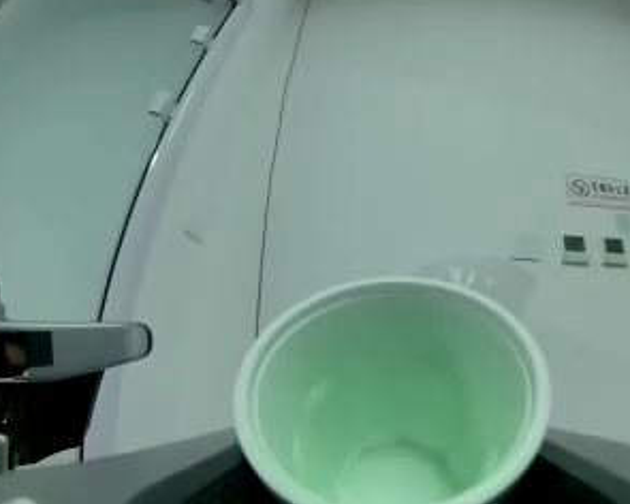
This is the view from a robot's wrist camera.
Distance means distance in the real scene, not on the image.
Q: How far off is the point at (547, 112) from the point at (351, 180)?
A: I'd say 78.4 cm.
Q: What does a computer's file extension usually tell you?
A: It usually tells you what type of file it is, such as a picture or a text document.
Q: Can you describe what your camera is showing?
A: An open, pale round container with a greenish inside is in front of the camera, with a light-coloured wall behind it that has a sign and two small square panels on the right.
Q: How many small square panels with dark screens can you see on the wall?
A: Two
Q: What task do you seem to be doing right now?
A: Holding a cup
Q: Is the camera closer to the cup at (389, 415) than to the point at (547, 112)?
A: Yes
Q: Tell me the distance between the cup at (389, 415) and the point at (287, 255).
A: Close to 90.3 cm.
